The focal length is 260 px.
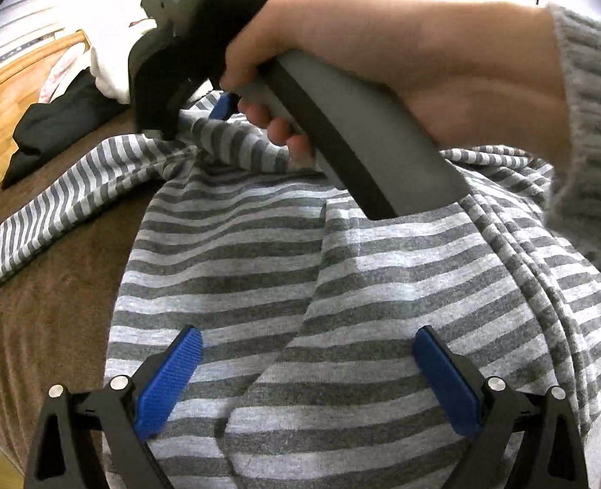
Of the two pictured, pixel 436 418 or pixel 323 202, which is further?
pixel 323 202

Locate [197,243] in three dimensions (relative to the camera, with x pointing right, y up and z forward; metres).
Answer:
(-0.058, 0.001, 0.139)

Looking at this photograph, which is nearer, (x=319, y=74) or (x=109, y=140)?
(x=319, y=74)

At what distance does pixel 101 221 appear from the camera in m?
0.18

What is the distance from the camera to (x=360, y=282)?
0.11 metres

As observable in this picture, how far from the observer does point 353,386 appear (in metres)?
0.08

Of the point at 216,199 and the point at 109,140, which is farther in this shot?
the point at 109,140

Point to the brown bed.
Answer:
(47, 314)

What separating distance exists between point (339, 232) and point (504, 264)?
0.299 ft

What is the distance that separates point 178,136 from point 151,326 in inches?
6.03

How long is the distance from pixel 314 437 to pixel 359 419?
0.02 metres

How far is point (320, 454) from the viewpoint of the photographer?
0.201 feet

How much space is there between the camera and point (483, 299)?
0.321 ft

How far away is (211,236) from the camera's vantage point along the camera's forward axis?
0.468 feet

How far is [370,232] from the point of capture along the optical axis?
0.444 feet

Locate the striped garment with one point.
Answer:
(345,280)

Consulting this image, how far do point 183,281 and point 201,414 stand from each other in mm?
65

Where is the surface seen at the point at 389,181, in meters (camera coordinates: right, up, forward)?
(0.026, 0.019, 0.073)

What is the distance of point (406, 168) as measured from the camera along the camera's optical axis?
0.07 m
